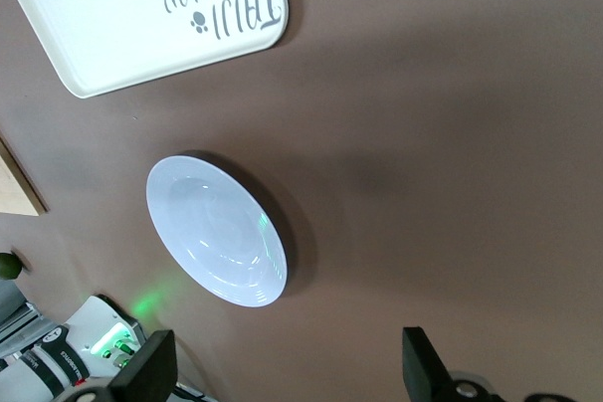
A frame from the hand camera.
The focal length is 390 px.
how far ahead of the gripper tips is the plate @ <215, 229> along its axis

33.6 cm from the fingertips.

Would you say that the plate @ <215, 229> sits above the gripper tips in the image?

Yes.

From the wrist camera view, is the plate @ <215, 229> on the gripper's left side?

yes

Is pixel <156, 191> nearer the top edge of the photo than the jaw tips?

Yes.

